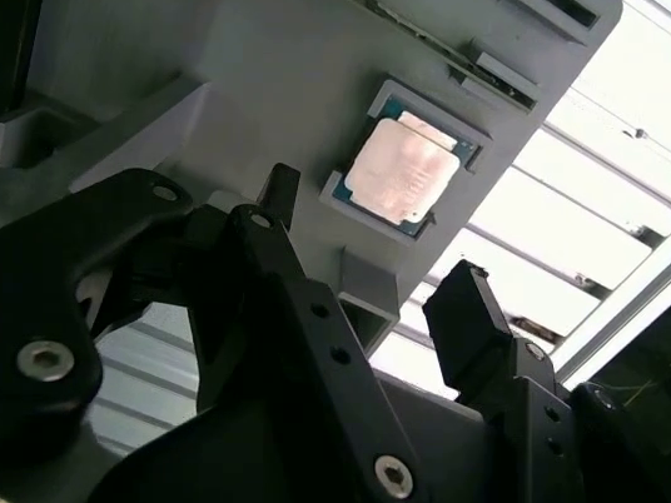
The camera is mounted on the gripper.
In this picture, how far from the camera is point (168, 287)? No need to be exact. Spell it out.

ten centimetres

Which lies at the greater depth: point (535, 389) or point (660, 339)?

point (660, 339)

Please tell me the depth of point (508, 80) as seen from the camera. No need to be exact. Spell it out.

twenty centimetres

